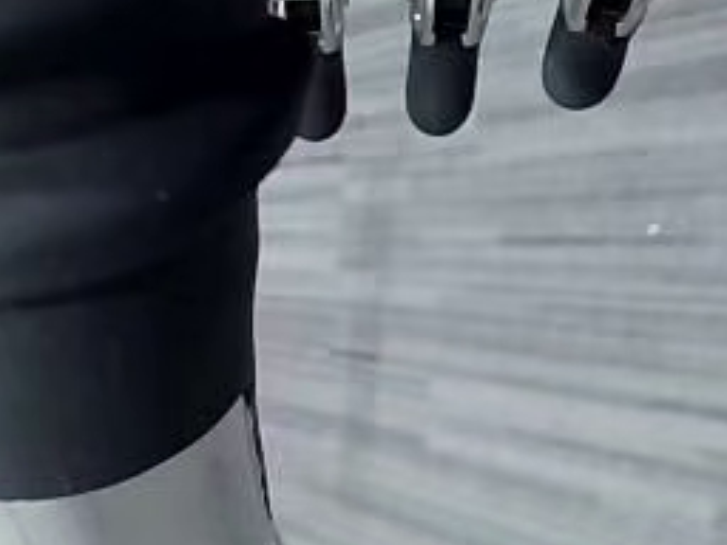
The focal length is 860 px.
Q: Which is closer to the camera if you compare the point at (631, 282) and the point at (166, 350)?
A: point at (166, 350)
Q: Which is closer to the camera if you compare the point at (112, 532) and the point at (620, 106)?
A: point at (112, 532)
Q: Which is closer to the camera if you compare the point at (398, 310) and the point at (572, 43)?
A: point at (572, 43)
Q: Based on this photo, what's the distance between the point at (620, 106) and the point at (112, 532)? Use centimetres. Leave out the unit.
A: 75.6
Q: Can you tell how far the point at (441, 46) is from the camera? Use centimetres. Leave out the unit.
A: 18.1
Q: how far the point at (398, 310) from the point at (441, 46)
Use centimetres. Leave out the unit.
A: 77.1
